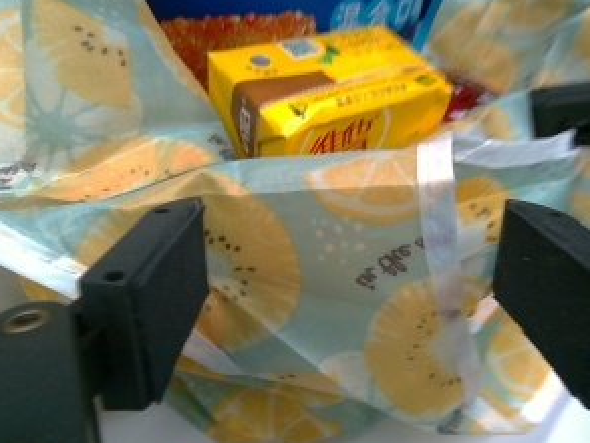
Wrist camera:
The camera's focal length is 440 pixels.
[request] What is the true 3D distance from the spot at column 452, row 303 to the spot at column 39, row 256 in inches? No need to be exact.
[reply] Looks like 4 inches.
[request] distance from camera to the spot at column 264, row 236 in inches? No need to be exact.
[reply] About 4 inches from the camera.
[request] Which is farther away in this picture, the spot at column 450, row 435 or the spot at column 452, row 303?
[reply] That would be the spot at column 450, row 435.
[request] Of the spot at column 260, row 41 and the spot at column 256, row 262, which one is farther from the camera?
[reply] I'd go with the spot at column 260, row 41.
